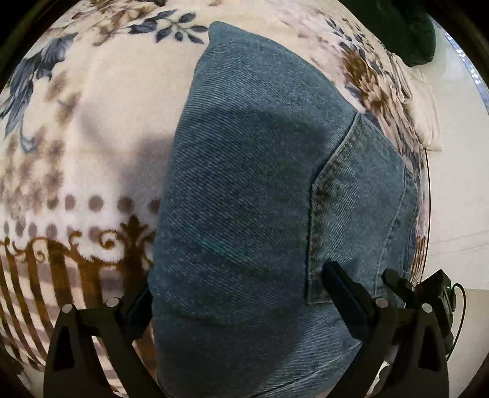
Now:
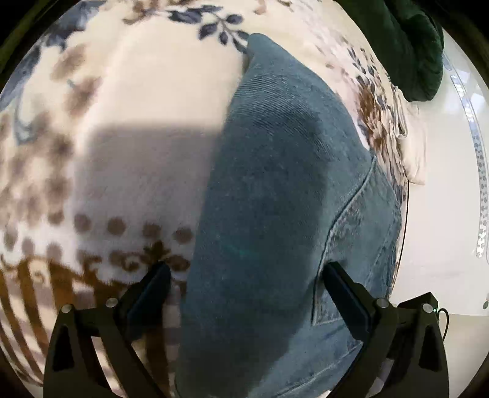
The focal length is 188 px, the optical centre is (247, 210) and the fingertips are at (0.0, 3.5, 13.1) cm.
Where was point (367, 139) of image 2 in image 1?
[361, 101]
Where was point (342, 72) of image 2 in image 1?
[319, 40]
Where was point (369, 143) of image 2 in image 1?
[363, 105]
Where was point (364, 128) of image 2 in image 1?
[355, 90]
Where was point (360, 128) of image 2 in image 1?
[349, 90]
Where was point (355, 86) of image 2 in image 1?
[338, 51]
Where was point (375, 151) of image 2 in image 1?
[373, 113]
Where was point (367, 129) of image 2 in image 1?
[360, 91]
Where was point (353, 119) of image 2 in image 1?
[337, 82]
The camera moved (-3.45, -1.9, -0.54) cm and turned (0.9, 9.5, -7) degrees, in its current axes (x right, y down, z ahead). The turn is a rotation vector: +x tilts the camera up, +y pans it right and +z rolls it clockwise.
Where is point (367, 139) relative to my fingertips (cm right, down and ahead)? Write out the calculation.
In image 1: (361, 101)
Lens distortion: too large to triangulate
Depth by eye ~ 19.7 cm
Right of the camera ~ 15.9 cm
Down from the camera ~ -9.4 cm
Offset = (right, down, depth) - fingertips = (15.9, -9.4, 19.7) - (0.0, 3.5, 13.1) = (15.9, -12.9, 6.6) cm
Would closing now pinch that exact spot? no
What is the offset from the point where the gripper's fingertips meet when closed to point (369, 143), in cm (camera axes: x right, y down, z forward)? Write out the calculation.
In image 1: (363, 105)
Lens distortion: too large to triangulate
Depth by eye ~ 19.8 cm
Right of the camera ~ 16.1 cm
Down from the camera ~ -8.8 cm
Offset = (right, down, depth) - fingertips = (16.1, -8.8, 19.8) - (0.0, 3.5, 13.1) = (16.1, -12.3, 6.7) cm
Would closing now pinch that exact spot? no
